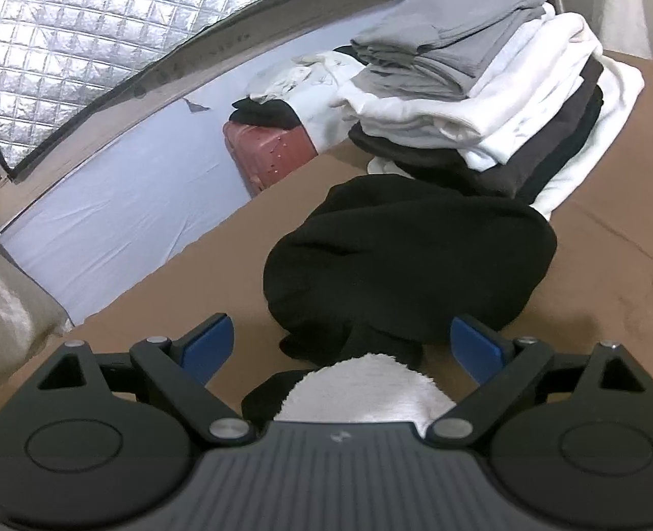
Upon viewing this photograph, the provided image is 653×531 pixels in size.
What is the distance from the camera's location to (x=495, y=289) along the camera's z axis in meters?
0.309

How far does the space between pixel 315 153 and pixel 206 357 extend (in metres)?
0.629

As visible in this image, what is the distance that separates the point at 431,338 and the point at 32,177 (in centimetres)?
84.9

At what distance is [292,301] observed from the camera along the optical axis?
14.58 inches

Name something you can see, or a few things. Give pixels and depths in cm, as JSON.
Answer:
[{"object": "crumpled black garment", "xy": [411, 256], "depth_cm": 32.3}, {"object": "brown table", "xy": [640, 246], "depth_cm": 31.5}, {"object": "pink suitcase", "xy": [268, 152], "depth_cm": 67.3}]

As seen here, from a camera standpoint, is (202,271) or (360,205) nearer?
(360,205)

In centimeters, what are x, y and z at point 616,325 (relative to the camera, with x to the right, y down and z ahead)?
(27.2, 6.1, 28.0)

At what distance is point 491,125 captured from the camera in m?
0.327

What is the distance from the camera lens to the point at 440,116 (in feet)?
1.148

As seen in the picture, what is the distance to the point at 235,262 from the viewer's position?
55.3 centimetres

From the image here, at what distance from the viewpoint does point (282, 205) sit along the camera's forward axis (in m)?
0.609

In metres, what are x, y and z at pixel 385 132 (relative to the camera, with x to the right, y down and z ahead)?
(0.075, -0.169, 0.460)

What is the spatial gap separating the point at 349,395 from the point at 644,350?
273 mm

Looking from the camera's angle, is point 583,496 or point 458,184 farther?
point 458,184

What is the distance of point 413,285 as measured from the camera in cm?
31.8

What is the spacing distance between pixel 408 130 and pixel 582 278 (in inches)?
10.17

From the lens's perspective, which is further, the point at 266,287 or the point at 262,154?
the point at 262,154

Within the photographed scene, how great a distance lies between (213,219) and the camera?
0.952m
